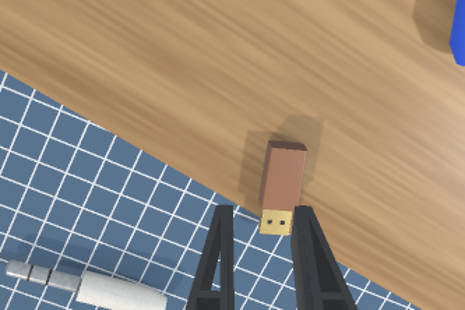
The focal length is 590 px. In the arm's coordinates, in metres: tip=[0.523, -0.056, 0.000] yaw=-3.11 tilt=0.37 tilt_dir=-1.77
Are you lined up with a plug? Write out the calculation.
Plug: pixel (281, 185)
Where the gripper would land: (224, 105)
Offset right in the picture ~ 0.022 m
Offset up in the picture ~ -0.030 m
Picture right, in the arm's axes = (cos(yaw), sin(yaw)) = (cos(-3.11), sin(-3.11)) = (-1.000, -0.032)
Picture up, in the arm's axes = (-sin(yaw), cos(yaw)) = (0.032, -1.000)
Move = offset right * picture right + offset up * picture up = 0.022 * (-1.000, -0.032) + (-0.030) * (0.032, -1.000) = (-0.023, 0.029) m
Target = tip + move = (0.523, -0.056) + (-0.023, 0.029) = (0.500, -0.027) m
Distance to move = sqrt((-0.023)**2 + 0.029**2) = 0.037 m
Lined up (within 0.02 m)? 0.037 >= 0.02, so no
